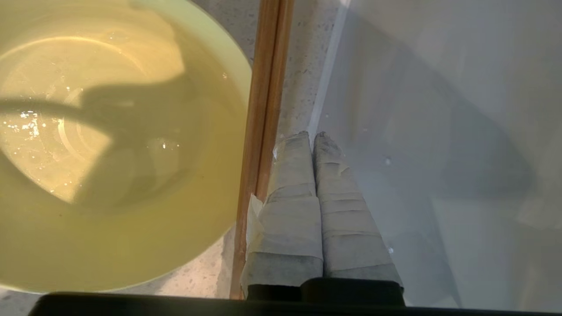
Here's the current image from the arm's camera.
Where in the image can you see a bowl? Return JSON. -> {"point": [110, 140]}
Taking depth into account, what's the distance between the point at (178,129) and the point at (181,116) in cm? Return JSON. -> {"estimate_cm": 0.7}
